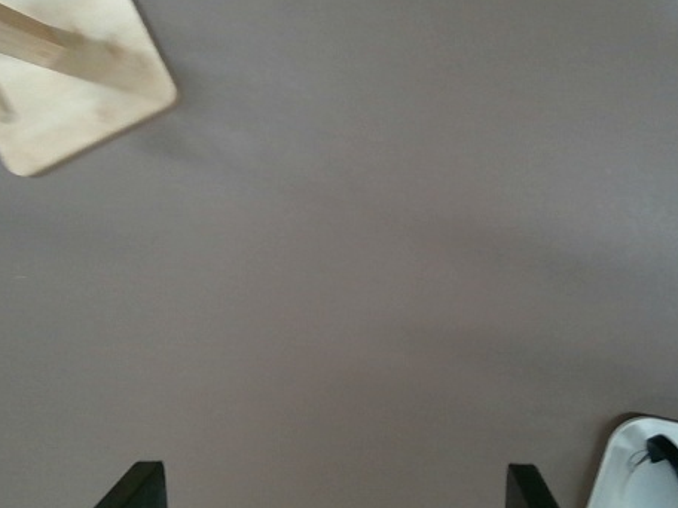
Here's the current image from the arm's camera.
How far is the spot at (669, 487) from where the picture was taken? [centimetres] Round it. Tell me briefly.
49 cm, roughly.
Tell me the distance from the viewpoint to the spot at (379, 76). [centimetres] Round it. Tell me briefly.
That's 50 cm.
Does the spot at (637, 135) fall at a range of less than 110 cm from the camera? True or false?
true
